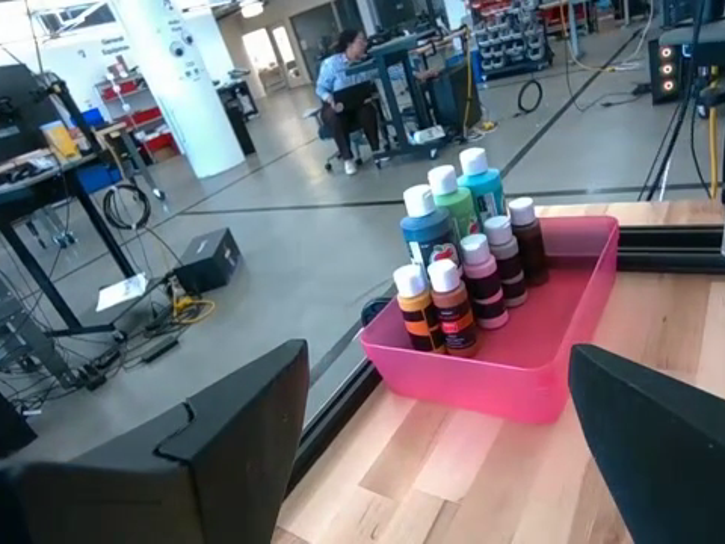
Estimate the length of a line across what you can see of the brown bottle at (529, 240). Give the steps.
True size: about 10.1 cm
Edges: (518, 198), (541, 284)
Size in pixels = sqrt((541 - 518)^2 + (284 - 198)^2) = 89 px
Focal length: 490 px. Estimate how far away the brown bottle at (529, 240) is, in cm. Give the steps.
Depth = focal length * true size / size in pixels = 490 * 10.1 / 89 = 55.6 cm
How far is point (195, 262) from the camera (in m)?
3.032
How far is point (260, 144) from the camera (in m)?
6.405
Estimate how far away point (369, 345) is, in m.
0.442
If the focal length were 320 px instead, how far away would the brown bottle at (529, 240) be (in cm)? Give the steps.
Depth = focal length * true size / size in pixels = 320 * 10.1 / 89 = 36.3 cm
